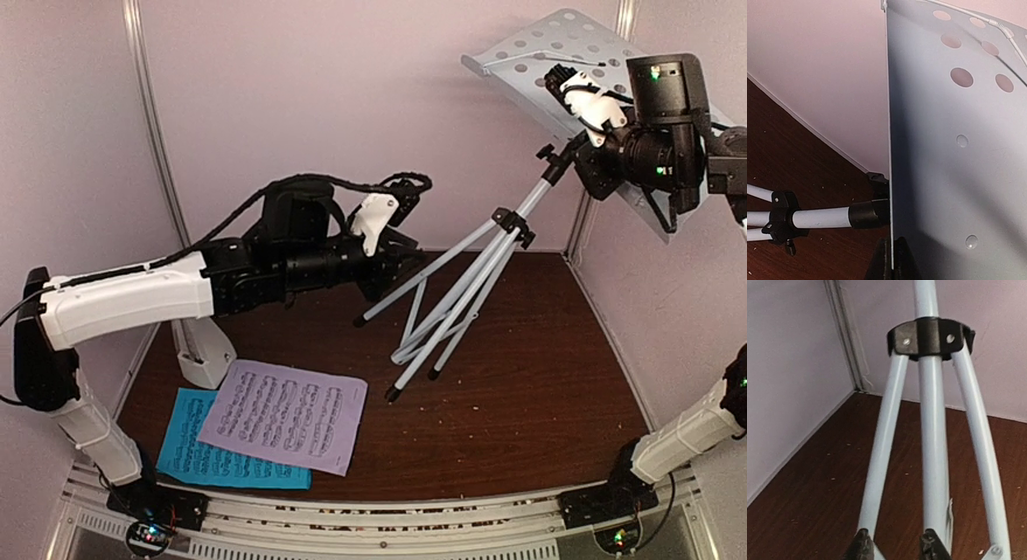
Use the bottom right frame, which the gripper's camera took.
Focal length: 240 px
How far are the gripper fingertips from the black collar seen at 931,338? Reply in plain English.
Distance from the fingertips to the black collar seen at 931,338: 12.9cm.
